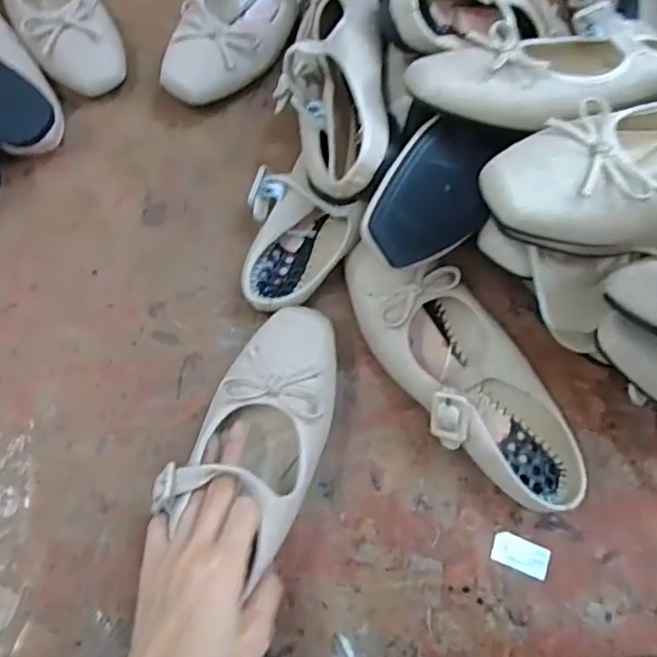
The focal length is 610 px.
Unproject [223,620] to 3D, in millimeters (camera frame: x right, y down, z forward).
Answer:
(-60, 162, 356)

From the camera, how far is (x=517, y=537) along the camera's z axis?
0.47 m

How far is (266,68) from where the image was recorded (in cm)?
52.1

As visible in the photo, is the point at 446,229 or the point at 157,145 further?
the point at 157,145

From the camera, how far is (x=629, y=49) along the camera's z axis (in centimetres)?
39.0

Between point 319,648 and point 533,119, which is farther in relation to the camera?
point 319,648

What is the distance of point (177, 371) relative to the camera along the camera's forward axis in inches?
18.56

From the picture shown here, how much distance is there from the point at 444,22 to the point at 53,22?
0.33 metres

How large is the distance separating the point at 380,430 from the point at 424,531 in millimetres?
76

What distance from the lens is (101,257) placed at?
484mm

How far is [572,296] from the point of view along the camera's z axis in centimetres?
43.6

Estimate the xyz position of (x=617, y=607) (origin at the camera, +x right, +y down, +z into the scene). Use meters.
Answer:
(0.201, 0.193, 0.466)

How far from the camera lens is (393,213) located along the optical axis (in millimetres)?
393

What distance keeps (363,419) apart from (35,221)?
312mm

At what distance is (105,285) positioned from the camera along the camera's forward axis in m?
0.48

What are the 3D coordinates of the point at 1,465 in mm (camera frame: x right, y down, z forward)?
(-241, 100, 444)

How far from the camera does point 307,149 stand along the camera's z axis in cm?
48.4

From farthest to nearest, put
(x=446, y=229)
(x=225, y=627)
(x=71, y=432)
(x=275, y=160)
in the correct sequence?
(x=275, y=160) > (x=71, y=432) > (x=446, y=229) > (x=225, y=627)

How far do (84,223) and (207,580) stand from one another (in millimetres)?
295

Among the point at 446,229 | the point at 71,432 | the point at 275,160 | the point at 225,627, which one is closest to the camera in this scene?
the point at 225,627

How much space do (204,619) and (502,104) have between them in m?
0.35

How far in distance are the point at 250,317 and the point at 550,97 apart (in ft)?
0.87

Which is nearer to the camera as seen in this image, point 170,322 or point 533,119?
point 533,119
